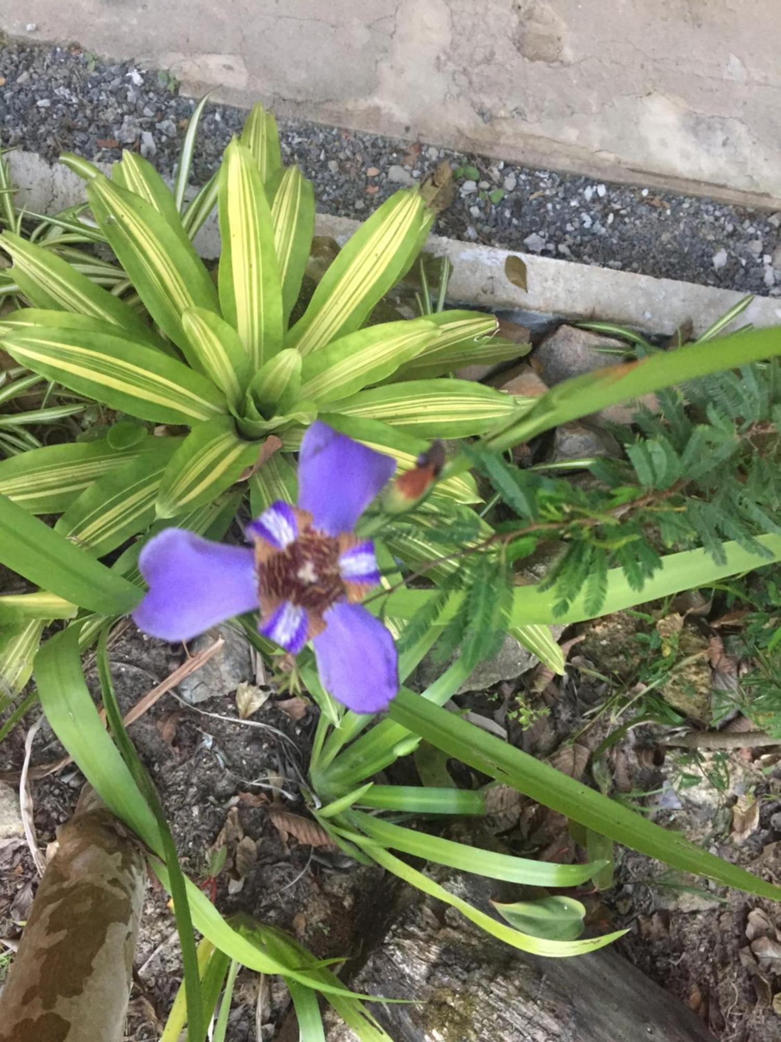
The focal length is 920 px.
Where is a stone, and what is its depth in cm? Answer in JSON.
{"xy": [583, 359], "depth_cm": 81.2}
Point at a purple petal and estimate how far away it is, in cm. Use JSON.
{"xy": [192, 584], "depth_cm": 31.6}
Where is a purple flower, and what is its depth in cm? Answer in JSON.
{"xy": [289, 574], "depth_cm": 31.9}
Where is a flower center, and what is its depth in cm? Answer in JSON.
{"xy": [304, 573], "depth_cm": 31.9}
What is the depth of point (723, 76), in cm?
94.0
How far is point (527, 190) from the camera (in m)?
0.894
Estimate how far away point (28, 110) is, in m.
0.787
